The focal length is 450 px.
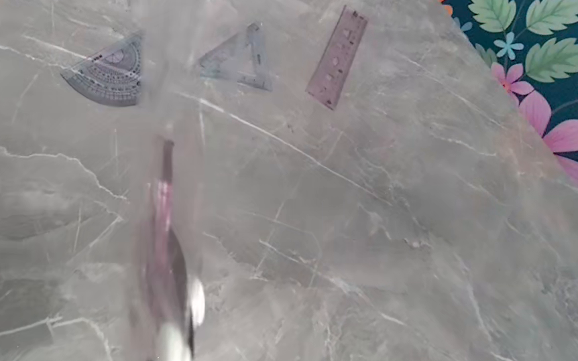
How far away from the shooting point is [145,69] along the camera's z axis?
36.3 cm

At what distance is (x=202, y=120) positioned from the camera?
0.372 metres

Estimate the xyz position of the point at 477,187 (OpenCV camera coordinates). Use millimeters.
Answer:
(177, 3, 511)

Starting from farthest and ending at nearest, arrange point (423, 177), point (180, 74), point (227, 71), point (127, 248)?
point (423, 177)
point (227, 71)
point (180, 74)
point (127, 248)

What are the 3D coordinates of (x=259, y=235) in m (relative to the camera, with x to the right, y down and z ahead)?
(-0.026, 0.038, 0.354)

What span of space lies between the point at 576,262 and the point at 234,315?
374 mm

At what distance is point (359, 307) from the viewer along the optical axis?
0.374 meters

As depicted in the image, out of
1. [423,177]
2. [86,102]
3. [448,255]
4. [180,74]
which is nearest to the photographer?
[86,102]

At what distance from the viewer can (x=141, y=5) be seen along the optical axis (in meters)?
0.392

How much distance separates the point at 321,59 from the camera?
0.485 m

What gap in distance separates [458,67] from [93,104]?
45.0cm

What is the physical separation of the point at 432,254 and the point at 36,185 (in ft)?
1.092

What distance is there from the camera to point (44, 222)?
10.62 inches

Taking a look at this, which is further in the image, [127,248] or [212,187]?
[212,187]

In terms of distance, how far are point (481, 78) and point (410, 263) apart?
0.296m

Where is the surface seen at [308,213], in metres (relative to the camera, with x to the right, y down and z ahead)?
(0.011, 0.024, 0.387)

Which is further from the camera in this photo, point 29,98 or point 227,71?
point 227,71

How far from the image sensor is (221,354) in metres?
0.301

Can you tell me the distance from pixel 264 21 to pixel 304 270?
24.6 cm

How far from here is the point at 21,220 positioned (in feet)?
0.860

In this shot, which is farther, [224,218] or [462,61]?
[462,61]

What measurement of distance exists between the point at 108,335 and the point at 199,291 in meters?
0.066

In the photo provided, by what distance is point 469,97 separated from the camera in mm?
580
